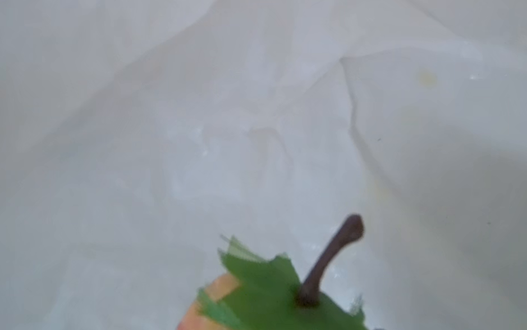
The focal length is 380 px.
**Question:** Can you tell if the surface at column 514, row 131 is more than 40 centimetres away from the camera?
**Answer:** No

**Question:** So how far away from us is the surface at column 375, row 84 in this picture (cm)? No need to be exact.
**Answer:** About 21 centimetres.

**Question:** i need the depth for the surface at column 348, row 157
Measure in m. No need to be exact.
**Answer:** I'd say 0.21 metres.

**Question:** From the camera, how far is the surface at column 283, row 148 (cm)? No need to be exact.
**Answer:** Around 23 centimetres.

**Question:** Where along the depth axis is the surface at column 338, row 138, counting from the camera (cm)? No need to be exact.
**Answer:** The camera is 21 centimetres from the surface at column 338, row 138.

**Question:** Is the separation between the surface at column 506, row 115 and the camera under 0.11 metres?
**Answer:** No

